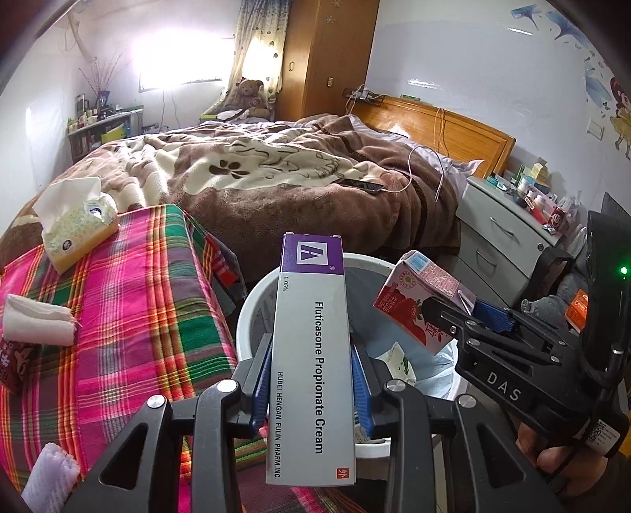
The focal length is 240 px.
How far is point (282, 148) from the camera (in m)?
0.749
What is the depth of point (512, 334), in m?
0.137
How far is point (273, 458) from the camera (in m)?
0.073
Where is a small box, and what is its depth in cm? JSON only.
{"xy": [312, 426], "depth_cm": 8.2}
